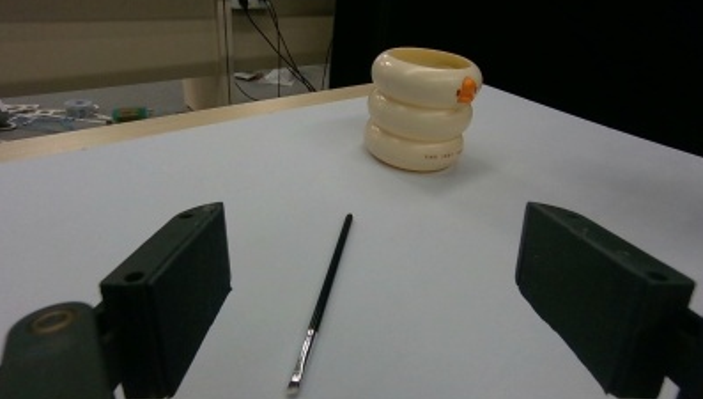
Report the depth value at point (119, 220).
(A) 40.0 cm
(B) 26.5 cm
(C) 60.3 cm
(B) 26.5 cm
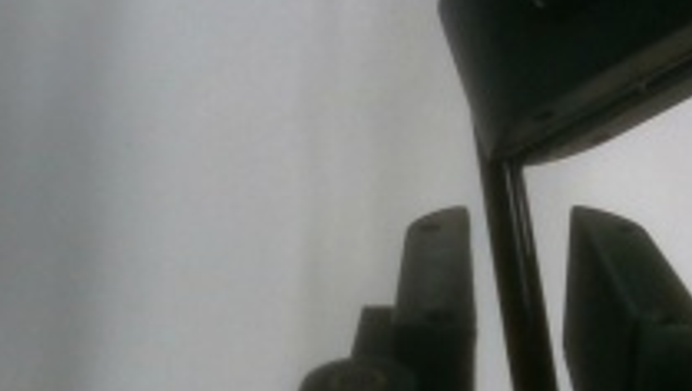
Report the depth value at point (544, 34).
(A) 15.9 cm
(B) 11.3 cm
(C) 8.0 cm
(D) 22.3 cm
(C) 8.0 cm
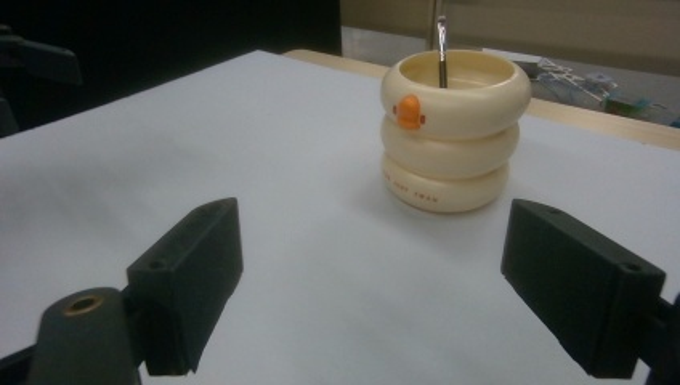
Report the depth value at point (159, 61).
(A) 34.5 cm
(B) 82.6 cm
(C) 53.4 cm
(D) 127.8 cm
(B) 82.6 cm
